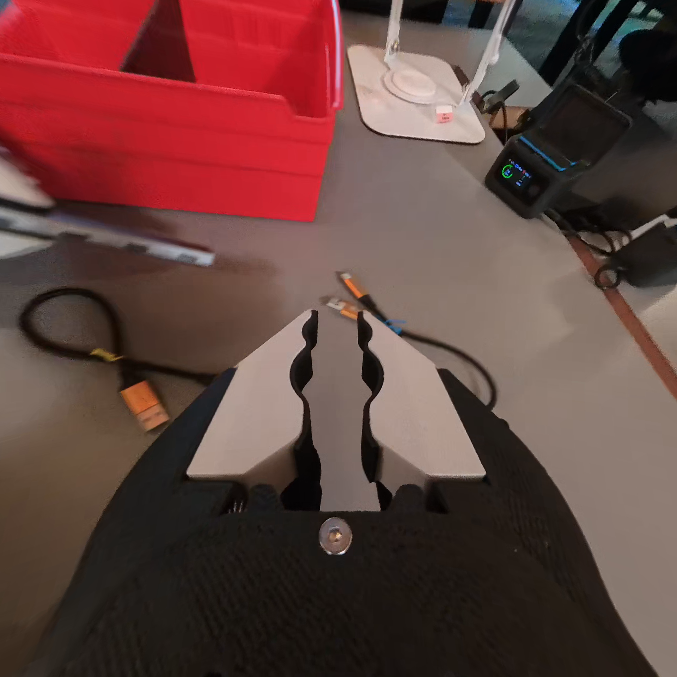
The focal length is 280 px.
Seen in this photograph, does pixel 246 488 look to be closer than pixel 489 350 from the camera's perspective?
Yes

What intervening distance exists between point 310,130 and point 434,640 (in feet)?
0.754

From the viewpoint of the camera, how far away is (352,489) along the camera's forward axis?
0.578ft

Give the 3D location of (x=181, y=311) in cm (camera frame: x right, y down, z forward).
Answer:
(-11.6, -2.0, 21.0)

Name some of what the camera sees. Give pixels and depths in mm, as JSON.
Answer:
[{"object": "red bin", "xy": [165, 153], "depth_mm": 198}, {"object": "worktop", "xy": [458, 256], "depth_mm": 277}]

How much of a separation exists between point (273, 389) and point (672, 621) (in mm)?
281

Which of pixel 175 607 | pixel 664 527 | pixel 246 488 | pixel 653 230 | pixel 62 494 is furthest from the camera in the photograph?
pixel 653 230

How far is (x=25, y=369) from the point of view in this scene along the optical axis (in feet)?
0.583

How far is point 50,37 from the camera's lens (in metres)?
0.276

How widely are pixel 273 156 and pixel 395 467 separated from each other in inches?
8.48

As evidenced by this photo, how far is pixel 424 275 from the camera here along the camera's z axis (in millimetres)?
260

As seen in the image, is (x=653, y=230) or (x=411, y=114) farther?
(x=411, y=114)

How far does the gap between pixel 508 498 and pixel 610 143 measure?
1.237ft

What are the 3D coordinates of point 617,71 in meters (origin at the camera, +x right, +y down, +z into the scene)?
(1.672, -1.599, 1.700)

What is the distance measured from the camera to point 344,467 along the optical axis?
0.181 metres

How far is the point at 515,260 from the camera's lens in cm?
28.7

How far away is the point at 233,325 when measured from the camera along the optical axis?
0.211 metres

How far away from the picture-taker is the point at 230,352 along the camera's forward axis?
20.2cm
